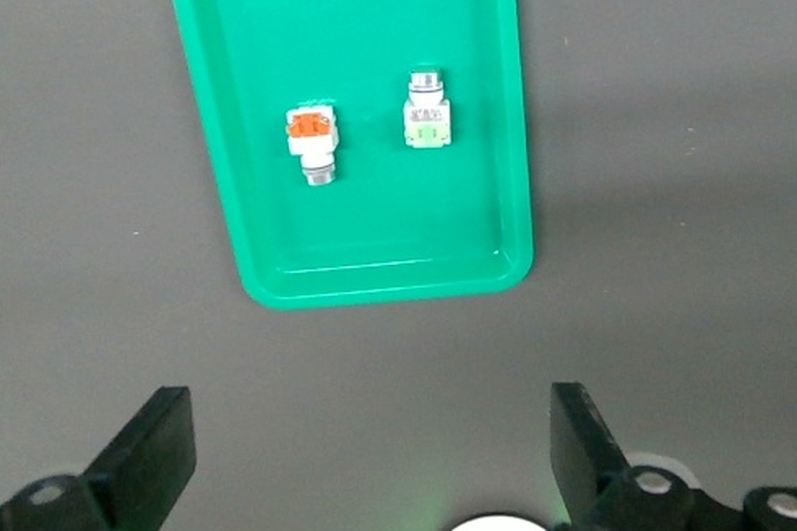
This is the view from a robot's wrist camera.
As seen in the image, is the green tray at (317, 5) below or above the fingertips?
The green tray at (317, 5) appears above the fingertips in the image.
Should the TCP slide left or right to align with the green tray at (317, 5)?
For the green tray at (317, 5), it's left.
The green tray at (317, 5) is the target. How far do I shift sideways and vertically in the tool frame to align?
Move 69 mm left and 181 mm up.
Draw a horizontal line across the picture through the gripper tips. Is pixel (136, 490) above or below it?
Pixel (136, 490) appears below the gripper tips in the picture.
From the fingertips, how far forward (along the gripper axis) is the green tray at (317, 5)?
The green tray at (317, 5): 364 mm.
